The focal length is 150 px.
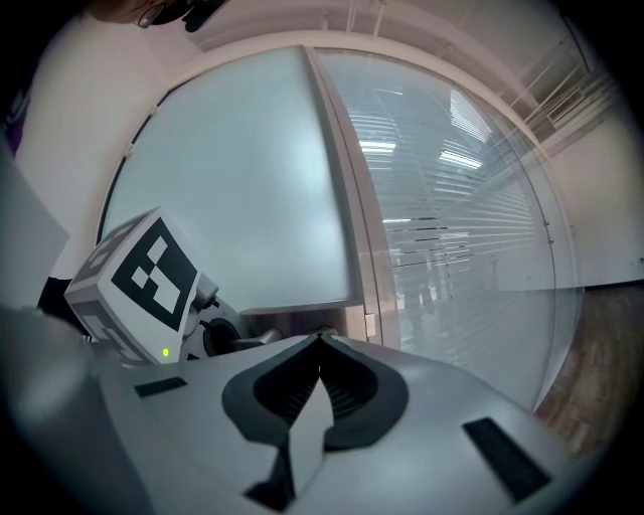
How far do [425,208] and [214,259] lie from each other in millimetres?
434

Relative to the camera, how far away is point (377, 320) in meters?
0.221

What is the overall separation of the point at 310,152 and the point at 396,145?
8.40 inches

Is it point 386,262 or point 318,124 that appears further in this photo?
point 318,124

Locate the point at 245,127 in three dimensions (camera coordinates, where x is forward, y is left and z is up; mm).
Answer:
(291, 198, 329)

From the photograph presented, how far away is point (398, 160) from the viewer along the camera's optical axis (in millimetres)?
294

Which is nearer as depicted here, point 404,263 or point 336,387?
point 336,387

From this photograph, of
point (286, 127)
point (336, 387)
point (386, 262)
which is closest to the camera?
point (336, 387)

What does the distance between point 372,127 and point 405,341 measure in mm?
489

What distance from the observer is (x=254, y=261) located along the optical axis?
0.831 feet

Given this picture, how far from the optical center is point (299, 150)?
0.944 feet

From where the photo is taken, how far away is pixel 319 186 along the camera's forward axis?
277mm

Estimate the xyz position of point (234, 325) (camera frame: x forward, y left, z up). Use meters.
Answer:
(0.155, 0.103, -0.081)

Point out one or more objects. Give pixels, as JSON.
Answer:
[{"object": "striped glass panel", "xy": [473, 231]}]

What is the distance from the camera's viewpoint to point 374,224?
24.2 cm

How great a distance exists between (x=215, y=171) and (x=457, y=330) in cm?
64.5

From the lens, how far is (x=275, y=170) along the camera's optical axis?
27.9 centimetres

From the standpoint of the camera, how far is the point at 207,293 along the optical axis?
4.20 inches
